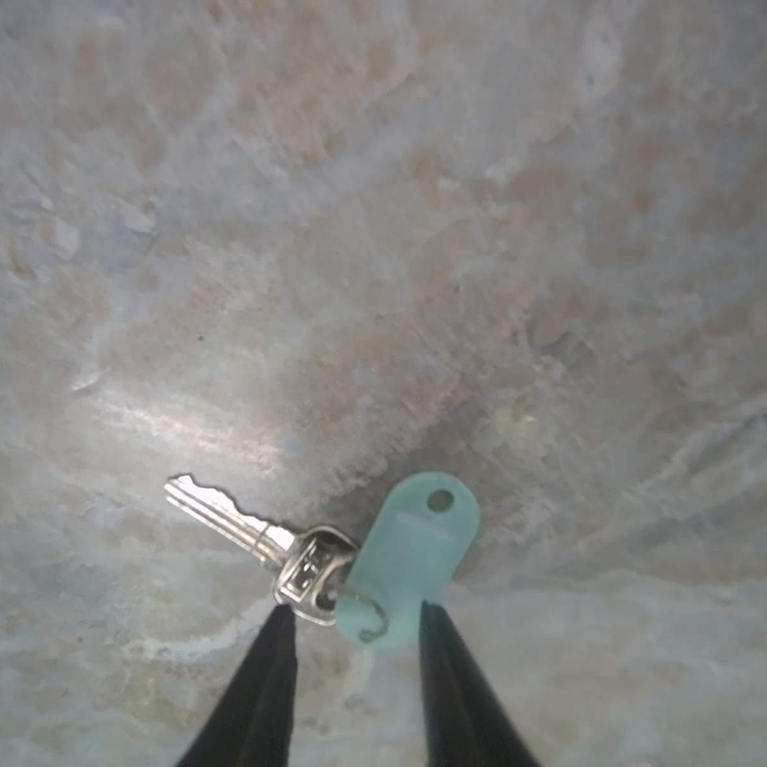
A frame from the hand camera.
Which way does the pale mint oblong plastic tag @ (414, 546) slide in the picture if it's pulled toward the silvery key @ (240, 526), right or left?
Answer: Left.
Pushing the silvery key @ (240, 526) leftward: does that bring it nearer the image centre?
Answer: No.
